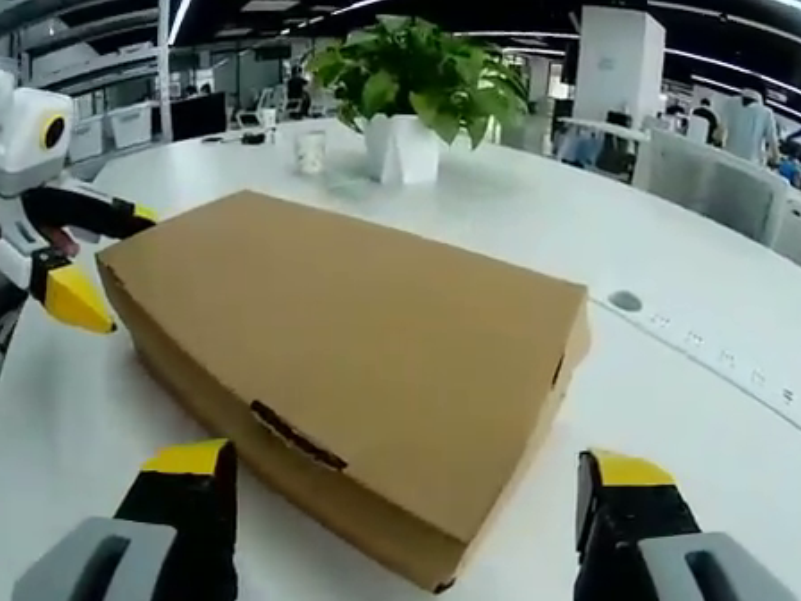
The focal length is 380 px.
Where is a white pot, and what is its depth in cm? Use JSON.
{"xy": [403, 149], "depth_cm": 62.5}
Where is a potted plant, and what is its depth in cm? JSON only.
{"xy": [415, 83], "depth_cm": 54.7}
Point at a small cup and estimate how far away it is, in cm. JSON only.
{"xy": [308, 143], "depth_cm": 69.1}
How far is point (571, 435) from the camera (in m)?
0.209
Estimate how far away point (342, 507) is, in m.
0.106
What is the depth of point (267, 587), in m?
0.121
